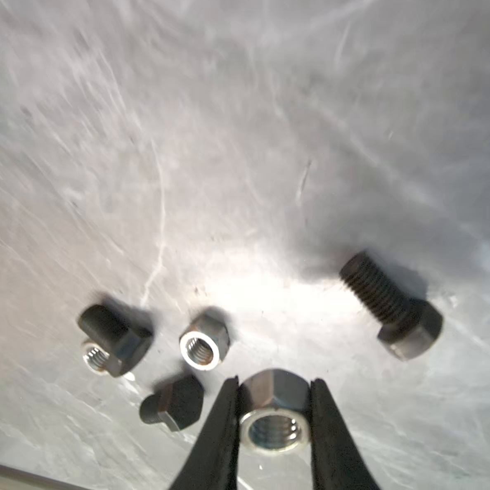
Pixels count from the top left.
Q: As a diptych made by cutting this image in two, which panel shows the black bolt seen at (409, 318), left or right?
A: Right
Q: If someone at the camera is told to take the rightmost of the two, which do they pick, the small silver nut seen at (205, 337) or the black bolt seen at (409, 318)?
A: The black bolt
